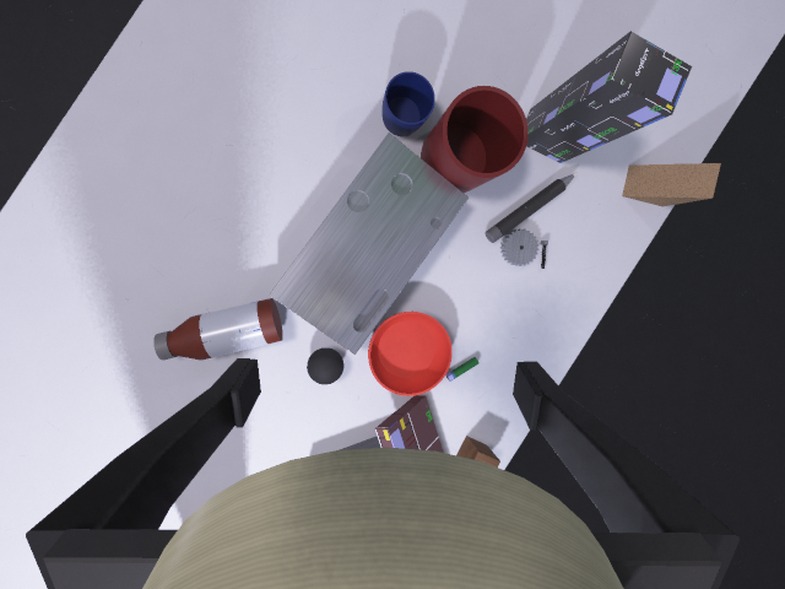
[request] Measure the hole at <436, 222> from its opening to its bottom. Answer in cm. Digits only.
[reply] 0.8
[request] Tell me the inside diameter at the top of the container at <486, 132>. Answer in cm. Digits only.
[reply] 7.9
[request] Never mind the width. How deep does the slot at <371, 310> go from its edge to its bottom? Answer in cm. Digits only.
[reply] 1.6
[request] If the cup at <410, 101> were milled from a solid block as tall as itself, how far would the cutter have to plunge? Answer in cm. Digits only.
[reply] 5.2
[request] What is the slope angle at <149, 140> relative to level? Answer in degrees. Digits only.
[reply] 0
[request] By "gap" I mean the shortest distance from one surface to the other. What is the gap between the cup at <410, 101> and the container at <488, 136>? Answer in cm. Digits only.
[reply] 1.1
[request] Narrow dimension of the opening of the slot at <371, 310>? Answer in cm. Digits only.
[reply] 1.7
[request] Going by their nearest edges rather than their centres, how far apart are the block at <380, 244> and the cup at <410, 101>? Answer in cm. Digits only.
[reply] 1.6
